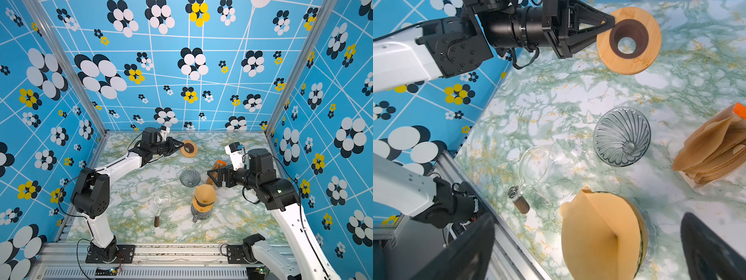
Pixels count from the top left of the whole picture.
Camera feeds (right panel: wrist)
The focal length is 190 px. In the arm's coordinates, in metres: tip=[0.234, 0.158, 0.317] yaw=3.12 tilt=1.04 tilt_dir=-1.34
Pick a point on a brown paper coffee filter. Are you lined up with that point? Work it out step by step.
Brown paper coffee filter: at (600, 241)
Going straight down, the gripper lands at: (637, 227)
Error right in the picture ≈ -0.059 m
Error up in the picture ≈ -0.013 m
Picture right, in the arm's axes = (cos(yaw), sin(yaw)) = (cos(3.12), sin(3.12)) = (-1.000, 0.022)
Picture up, in the arm's axes = (-sin(yaw), cos(yaw)) = (-0.022, -1.000)
Move = error right × picture right + error up × picture up = -0.059 × (-1.000, 0.022) + (-0.013) × (-0.022, -1.000) = (0.059, 0.012) m
Goal = tip + move = (0.234, 0.158) + (0.059, 0.012) = (0.293, 0.170) m
Distance to move = √(0.059² + 0.012²) = 0.060 m
Lined up (within 0.02 m)? 0.060 ≥ 0.02, so no
